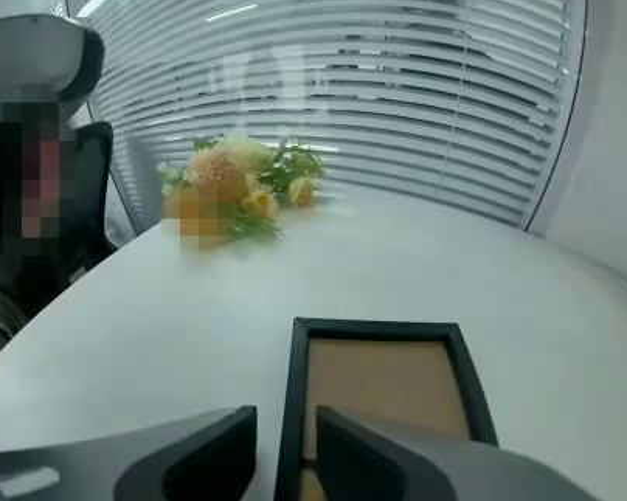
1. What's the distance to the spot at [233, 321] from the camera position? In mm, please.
156 mm
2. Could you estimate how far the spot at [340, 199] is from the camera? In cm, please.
34.8 cm
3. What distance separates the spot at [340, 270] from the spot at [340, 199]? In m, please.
0.167 m
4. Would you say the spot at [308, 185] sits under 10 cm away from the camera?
nope
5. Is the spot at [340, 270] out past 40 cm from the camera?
nope
